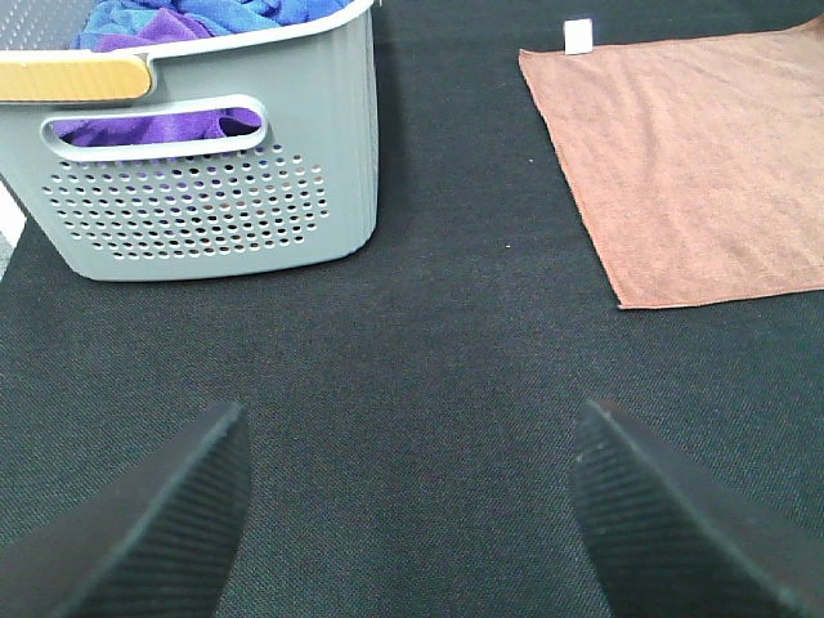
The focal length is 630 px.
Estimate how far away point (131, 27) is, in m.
0.529
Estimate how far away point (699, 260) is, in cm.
47.4
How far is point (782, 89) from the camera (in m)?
0.611
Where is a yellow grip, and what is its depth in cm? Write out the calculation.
Pixel: (71, 80)
Endpoints: (76, 50), (76, 102)
Size in the image = 102 - 50 = 52 px
Real size ≈ 2.6 cm
Depth = focal length × real size / size in the image = 630 × 2.6 / 52 = 31.5 cm
